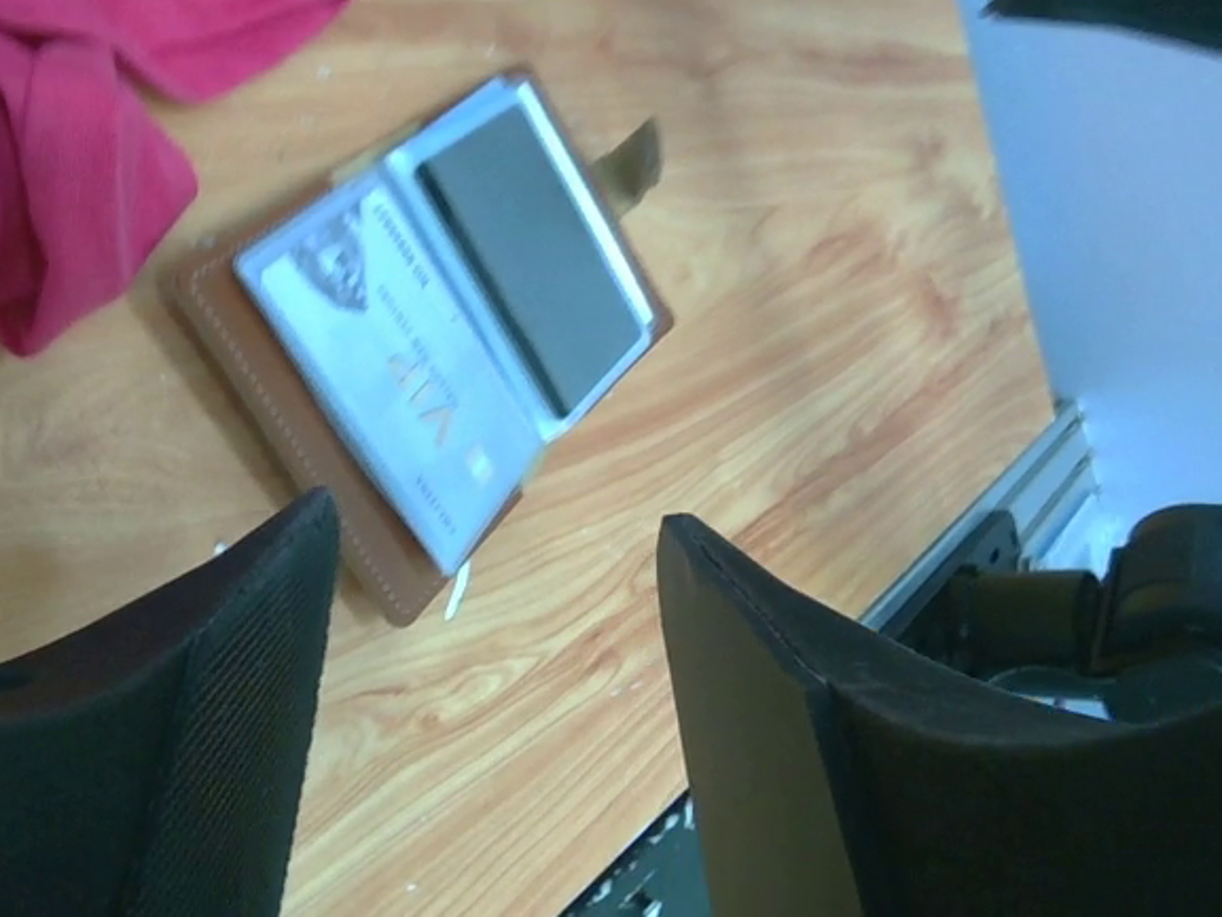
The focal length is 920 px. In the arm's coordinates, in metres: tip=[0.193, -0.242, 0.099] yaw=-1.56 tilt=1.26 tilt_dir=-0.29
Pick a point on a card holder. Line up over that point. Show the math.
Card holder: at (392, 566)
Where the gripper would land: (243, 567)
Error right in the image ≈ 0.035 m
Error up in the image ≈ 0.003 m
Image right, in the arm's axes = (cos(yaw), sin(yaw)) = (cos(-1.56), sin(-1.56)) = (0.011, -1.000)
Image up, in the arm's axes = (-sin(yaw), cos(yaw)) = (1.000, 0.011)
Move = error right × image right + error up × image up = 0.035 × (0.011, -1.000) + 0.003 × (1.000, 0.011) = (0.003, -0.035) m
Goal = tip + move = (0.193, -0.242) + (0.003, -0.035) = (0.196, -0.277) m
Length of the move = √(0.003² + (-0.035)²) = 0.035 m
Lined up before moving (within 0.02 m)? 0.035 ≥ 0.02, so no
